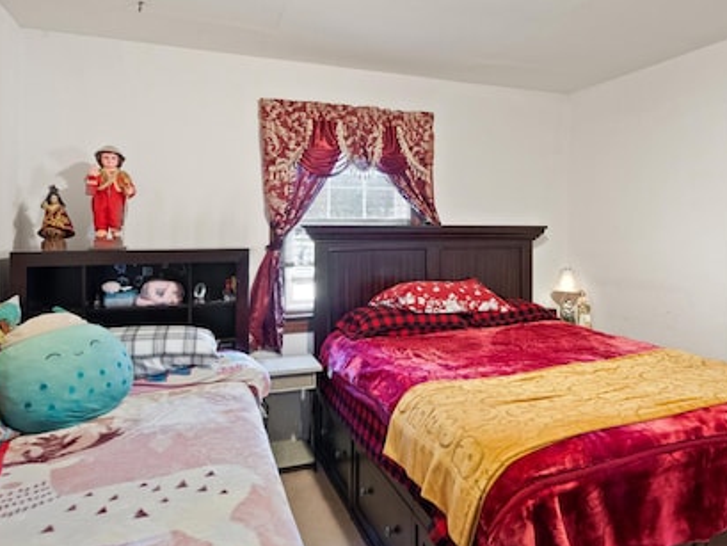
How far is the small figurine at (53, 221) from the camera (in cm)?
274.2
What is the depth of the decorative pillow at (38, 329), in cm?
199.3
